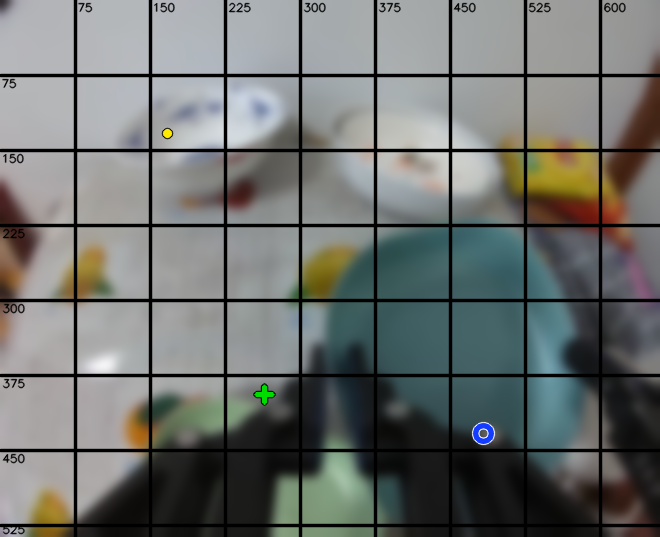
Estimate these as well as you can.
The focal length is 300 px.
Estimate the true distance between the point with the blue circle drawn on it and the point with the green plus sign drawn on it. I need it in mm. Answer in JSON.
{"estimate_mm": 158}
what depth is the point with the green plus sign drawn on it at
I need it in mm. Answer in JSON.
{"estimate_mm": 188}
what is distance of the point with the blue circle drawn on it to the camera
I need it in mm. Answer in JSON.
{"estimate_mm": 62}
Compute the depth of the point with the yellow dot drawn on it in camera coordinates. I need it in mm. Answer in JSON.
{"estimate_mm": 289}
